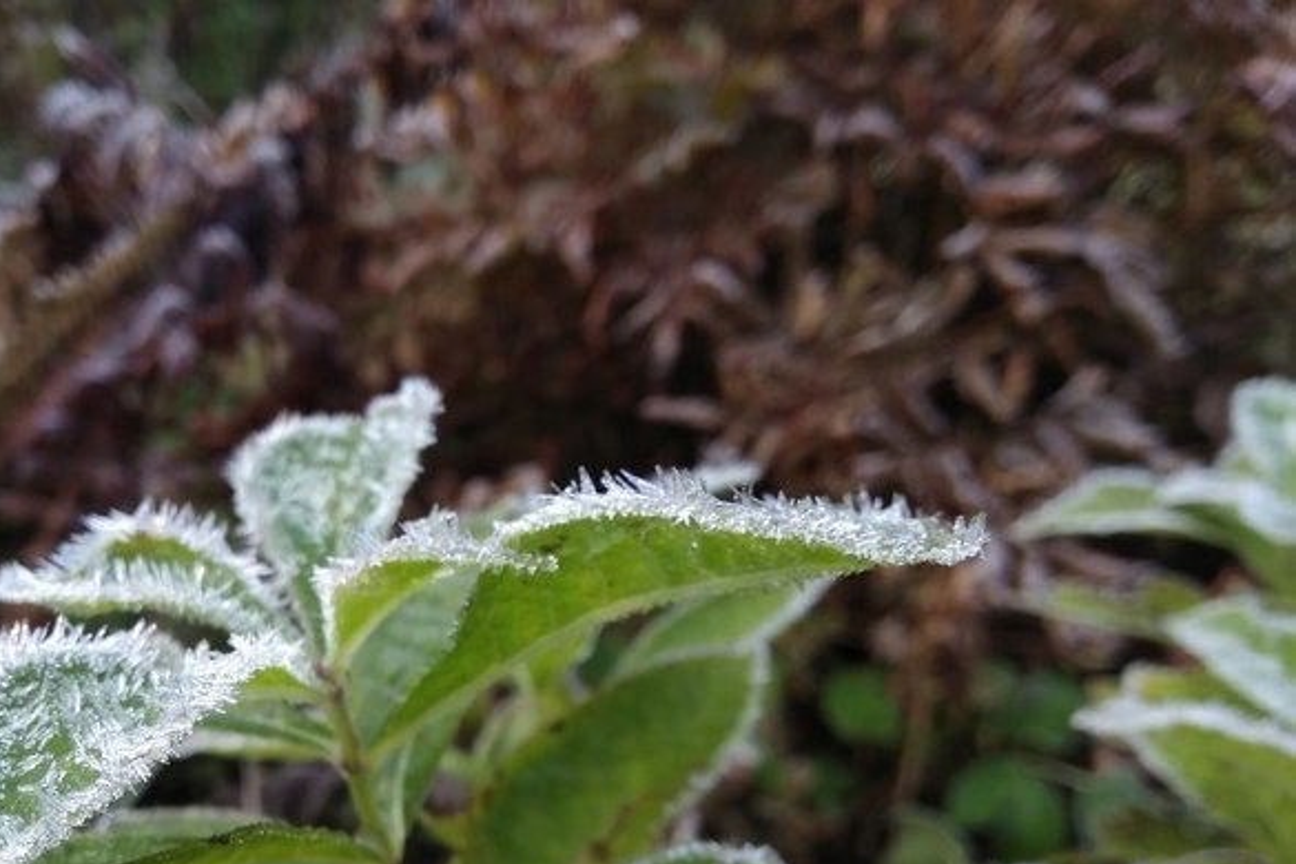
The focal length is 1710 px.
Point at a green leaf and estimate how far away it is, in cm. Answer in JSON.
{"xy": [654, 568], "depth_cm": 17.1}
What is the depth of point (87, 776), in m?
0.152
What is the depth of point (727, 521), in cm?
15.9
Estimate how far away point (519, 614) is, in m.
0.182
